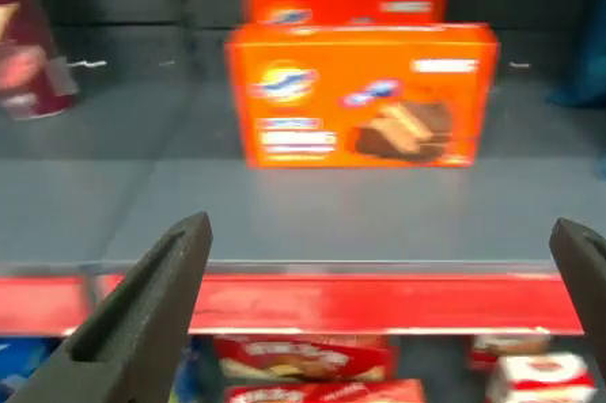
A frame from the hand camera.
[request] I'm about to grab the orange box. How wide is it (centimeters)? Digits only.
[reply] 10.2
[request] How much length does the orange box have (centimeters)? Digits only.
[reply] 18.1
